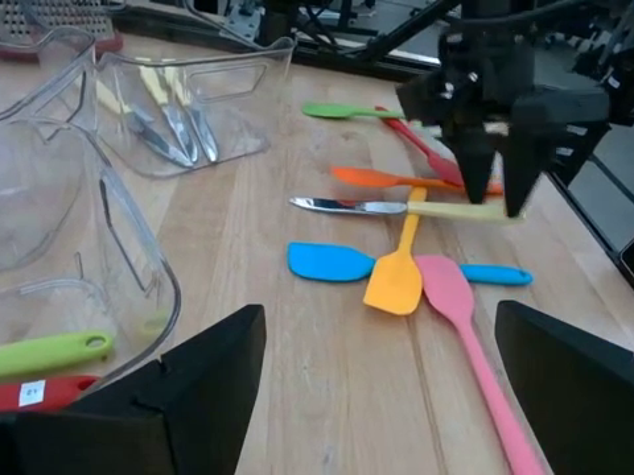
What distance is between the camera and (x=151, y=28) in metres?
0.62

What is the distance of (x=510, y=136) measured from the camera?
30.9 centimetres

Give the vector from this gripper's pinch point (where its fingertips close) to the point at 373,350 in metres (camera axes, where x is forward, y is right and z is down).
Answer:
(0.165, 0.021, 0.053)

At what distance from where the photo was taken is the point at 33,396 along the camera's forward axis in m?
0.20

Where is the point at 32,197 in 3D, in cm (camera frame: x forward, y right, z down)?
(33.1, -21.4, -3.0)

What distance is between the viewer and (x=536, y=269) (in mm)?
359

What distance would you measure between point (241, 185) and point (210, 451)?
0.33 metres

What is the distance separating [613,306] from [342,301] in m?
0.23

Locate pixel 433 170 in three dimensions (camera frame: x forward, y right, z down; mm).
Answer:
(466, 129, -73)

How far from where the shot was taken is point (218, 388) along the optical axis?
7.8cm

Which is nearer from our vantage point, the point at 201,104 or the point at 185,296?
the point at 185,296

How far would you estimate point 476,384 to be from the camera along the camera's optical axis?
26.5 cm

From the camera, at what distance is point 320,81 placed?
0.61m

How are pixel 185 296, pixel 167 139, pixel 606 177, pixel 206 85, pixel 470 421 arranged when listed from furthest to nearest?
pixel 606 177 → pixel 167 139 → pixel 206 85 → pixel 185 296 → pixel 470 421

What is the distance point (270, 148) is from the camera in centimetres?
44.7

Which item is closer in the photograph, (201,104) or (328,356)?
(328,356)

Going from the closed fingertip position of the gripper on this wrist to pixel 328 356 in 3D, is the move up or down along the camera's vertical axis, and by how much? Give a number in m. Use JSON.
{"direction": "down", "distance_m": 0.054}

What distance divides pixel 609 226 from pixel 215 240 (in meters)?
2.27

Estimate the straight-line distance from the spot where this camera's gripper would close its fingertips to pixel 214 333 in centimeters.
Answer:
4.2

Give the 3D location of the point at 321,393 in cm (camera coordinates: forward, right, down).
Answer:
(24.5, 0.3, 9.0)

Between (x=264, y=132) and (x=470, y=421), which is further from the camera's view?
(x=264, y=132)

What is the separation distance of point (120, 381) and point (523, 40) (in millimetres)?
341

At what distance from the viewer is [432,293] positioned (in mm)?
311

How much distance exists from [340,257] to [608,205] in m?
2.38

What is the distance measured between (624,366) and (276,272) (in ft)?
0.85

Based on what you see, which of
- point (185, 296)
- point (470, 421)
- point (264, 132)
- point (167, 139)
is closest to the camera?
point (470, 421)

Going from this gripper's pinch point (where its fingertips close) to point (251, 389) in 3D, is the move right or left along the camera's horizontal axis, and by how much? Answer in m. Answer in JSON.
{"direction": "left", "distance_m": 0.030}
